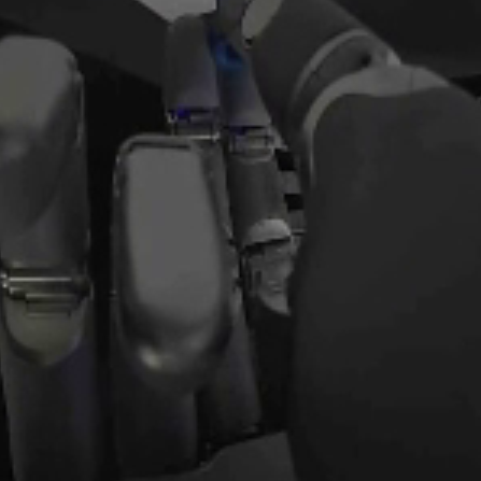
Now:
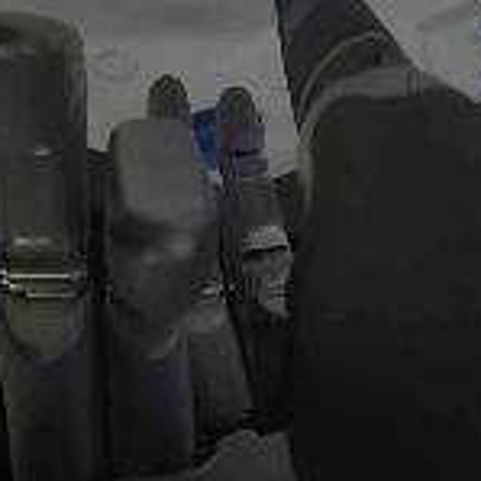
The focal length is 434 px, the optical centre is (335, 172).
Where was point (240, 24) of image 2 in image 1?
out of view
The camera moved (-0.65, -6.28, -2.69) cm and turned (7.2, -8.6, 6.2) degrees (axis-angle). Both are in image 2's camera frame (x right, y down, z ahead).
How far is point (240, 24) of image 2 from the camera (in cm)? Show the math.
Same point in image 1: out of view, so can't triangulate
Depth by eye ≈ 17.7 cm
